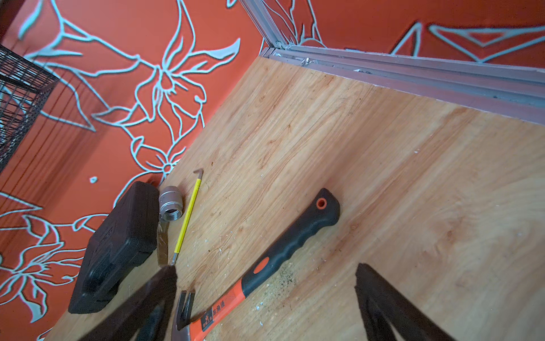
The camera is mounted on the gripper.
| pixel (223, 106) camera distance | 52 centimeters |
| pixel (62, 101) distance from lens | 41 centimeters |
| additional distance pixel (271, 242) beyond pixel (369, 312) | 16 centimeters |
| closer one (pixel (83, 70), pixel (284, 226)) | pixel (284, 226) |
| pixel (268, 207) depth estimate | 27 centimeters |
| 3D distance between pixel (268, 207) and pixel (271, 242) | 5 centimeters |
